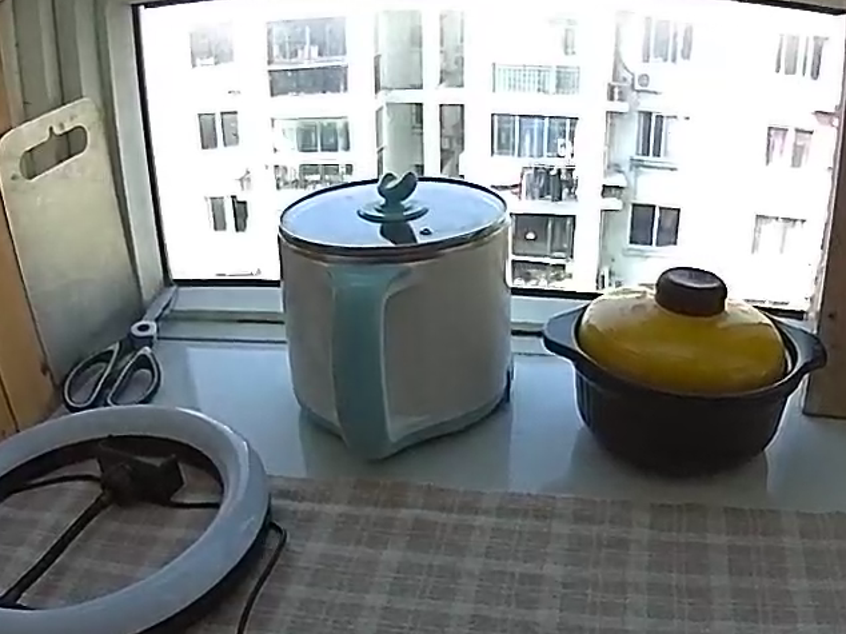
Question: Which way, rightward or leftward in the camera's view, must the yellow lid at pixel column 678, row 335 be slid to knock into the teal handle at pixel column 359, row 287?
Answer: leftward

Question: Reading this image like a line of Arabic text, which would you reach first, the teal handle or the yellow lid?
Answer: the yellow lid

